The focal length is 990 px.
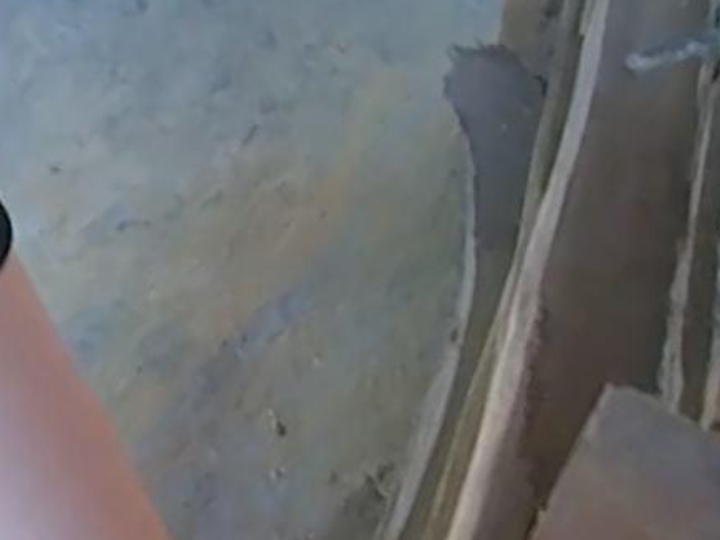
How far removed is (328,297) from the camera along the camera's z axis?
5.043 feet

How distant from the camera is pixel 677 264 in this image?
0.63 meters

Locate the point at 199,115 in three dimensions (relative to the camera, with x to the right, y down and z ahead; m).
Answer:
(-0.293, -0.283, 1.809)

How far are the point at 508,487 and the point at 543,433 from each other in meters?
0.04

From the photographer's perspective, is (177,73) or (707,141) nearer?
(707,141)

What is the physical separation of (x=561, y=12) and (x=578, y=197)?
69.2 centimetres

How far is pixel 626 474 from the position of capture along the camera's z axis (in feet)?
1.24

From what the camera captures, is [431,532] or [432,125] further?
[432,125]

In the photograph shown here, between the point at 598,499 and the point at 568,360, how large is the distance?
0.24 metres

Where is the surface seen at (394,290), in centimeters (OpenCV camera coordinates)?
(5.5, 3.2, 153.0)

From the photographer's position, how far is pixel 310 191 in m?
1.70

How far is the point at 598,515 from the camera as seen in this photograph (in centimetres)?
36.7

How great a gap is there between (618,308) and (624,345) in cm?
3.4

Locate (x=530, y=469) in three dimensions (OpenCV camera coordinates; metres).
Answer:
(0.097, 0.113, 0.557)

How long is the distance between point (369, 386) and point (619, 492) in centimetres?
106.9

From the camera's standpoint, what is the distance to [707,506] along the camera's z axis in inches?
14.64

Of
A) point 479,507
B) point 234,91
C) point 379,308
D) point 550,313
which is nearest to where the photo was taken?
point 479,507

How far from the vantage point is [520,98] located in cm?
117.8

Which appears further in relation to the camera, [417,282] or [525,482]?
[417,282]

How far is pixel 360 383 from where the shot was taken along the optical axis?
144.5cm

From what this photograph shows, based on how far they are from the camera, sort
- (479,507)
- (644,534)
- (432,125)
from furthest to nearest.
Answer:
(432,125), (479,507), (644,534)

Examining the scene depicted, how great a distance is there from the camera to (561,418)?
57.7 cm

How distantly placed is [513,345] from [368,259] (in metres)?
0.98
